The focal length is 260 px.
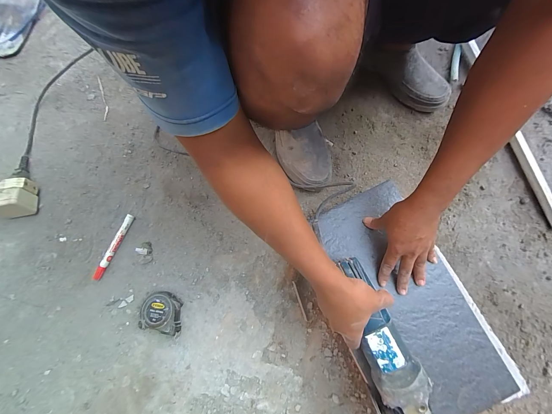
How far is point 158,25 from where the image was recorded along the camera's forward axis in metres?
0.177

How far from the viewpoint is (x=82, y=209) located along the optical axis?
1.924 ft

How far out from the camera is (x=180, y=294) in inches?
20.64

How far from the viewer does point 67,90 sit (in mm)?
651

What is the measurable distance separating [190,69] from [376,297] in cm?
35.9

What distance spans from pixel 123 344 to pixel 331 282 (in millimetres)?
447

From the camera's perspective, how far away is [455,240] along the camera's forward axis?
1.824ft

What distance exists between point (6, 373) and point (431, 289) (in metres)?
0.822

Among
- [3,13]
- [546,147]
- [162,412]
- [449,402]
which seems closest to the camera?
[449,402]

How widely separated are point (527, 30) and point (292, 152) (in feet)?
1.257

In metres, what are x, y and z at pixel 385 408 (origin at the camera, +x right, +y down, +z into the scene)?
(0.166, 0.305, 0.382)

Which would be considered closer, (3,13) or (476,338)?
(476,338)

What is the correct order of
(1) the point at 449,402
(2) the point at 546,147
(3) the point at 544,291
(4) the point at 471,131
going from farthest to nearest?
1. (2) the point at 546,147
2. (3) the point at 544,291
3. (1) the point at 449,402
4. (4) the point at 471,131

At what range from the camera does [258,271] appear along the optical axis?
0.550m

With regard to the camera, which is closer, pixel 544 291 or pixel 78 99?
pixel 544 291

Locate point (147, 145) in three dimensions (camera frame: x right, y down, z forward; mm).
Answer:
(-316, -151, 630)

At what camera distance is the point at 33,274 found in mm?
543

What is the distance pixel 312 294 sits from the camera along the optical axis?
0.538m

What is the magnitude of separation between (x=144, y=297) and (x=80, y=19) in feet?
1.635

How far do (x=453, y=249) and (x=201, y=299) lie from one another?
1.796 feet

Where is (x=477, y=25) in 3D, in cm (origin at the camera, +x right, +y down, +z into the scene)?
(26.9, -24.3, 34.4)

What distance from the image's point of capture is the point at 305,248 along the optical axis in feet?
1.076

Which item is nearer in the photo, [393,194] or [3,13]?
[393,194]
